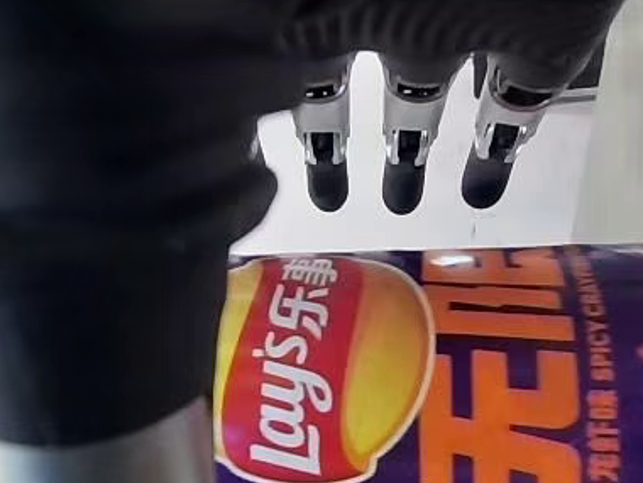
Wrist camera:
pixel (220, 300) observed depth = 2.5 inches.
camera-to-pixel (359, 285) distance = 3.9 inches.
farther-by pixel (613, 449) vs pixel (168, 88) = 1.3 inches.
